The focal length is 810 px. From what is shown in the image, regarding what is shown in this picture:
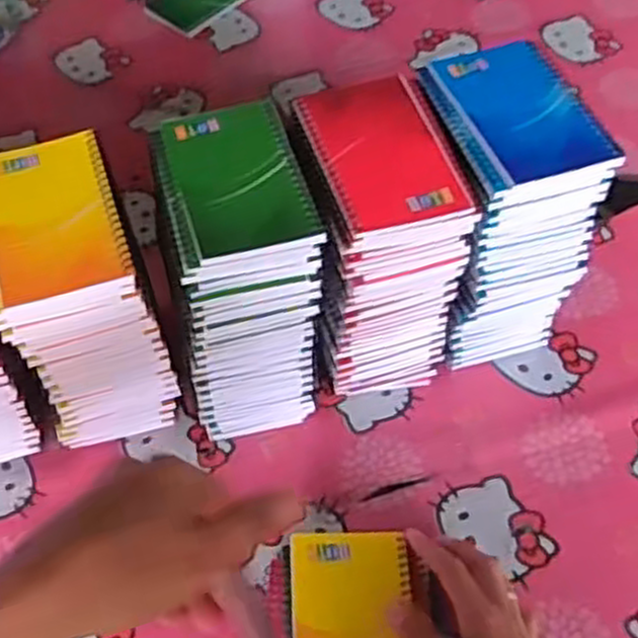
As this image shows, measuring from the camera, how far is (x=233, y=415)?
0.64 m

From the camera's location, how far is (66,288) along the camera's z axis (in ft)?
1.58

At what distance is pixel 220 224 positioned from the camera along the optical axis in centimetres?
50.2

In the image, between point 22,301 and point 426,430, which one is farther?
point 426,430

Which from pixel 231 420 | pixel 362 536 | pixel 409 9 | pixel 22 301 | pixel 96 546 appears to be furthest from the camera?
pixel 409 9

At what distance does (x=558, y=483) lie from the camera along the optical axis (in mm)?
651

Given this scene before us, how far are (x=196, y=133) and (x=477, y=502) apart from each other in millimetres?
352

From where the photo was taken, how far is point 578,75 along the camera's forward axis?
951 millimetres

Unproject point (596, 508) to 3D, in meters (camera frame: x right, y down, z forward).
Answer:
(0.215, 0.149, 0.641)

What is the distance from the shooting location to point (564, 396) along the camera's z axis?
0.70 metres

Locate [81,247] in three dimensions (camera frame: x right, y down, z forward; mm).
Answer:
(-150, -45, 500)

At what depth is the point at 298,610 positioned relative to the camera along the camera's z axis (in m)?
0.54

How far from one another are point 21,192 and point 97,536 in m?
0.29

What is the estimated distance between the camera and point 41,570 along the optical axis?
297 millimetres

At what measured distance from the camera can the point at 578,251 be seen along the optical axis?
615mm

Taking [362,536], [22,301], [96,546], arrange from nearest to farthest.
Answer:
[96,546], [22,301], [362,536]

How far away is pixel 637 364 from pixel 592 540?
171mm

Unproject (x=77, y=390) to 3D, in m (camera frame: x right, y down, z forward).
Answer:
(-0.179, 0.053, 0.581)

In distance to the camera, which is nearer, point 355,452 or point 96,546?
point 96,546

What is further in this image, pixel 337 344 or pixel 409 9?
pixel 409 9

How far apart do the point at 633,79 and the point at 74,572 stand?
2.810ft

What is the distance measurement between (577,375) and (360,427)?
0.20 meters

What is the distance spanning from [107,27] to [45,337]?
23.40 inches
